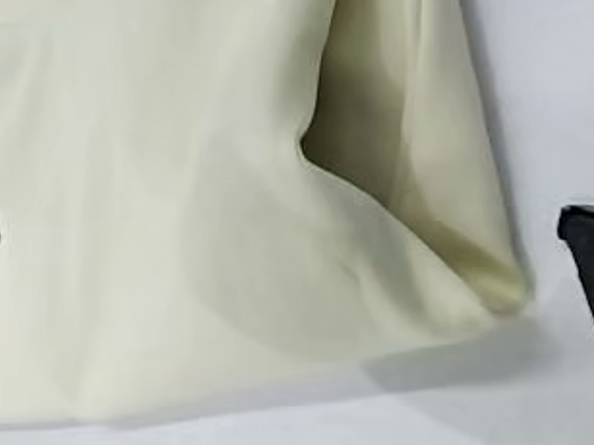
- Estimate the distance from the camera to the spot at pixel [364, 314]. (in cm)
- I'd estimate 11.6 cm.
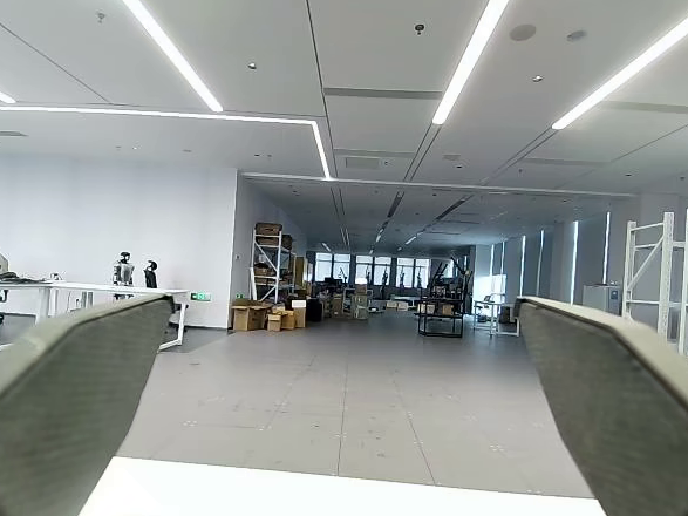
- Estimate the distance from the camera to the spot at pixel [585, 323]. (in cm)
- I'd estimate 6.3 cm.
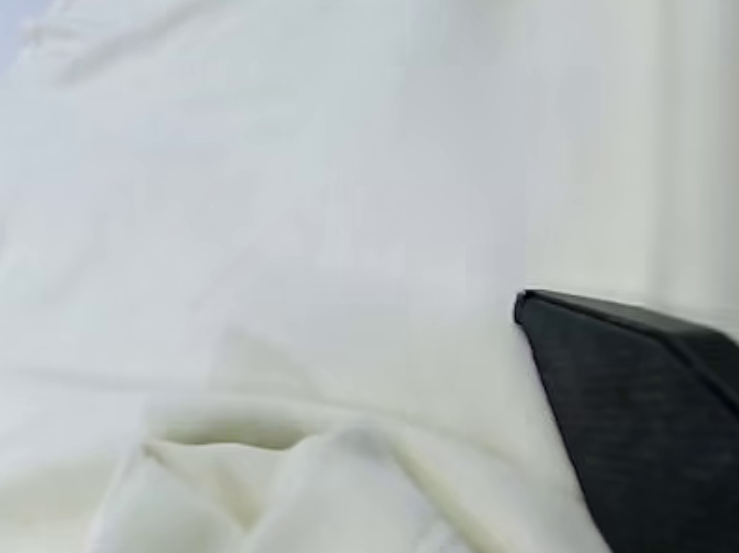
- Estimate the distance from the camera to the spot at pixel [687, 454]. (in cm)
- I'd estimate 6.6 cm.
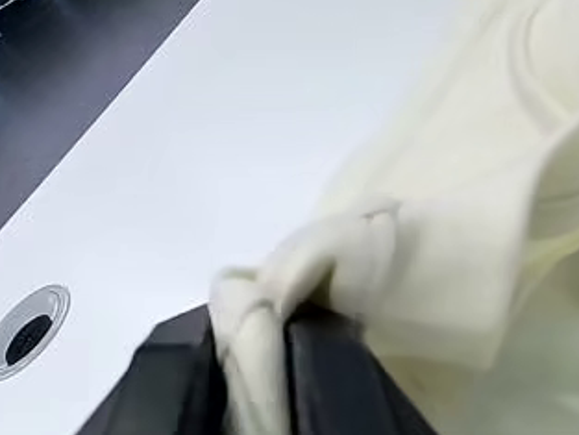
- Estimate the distance from the camera to the spot at pixel [50, 393]. (in cm)
- I'd estimate 25.2 cm.
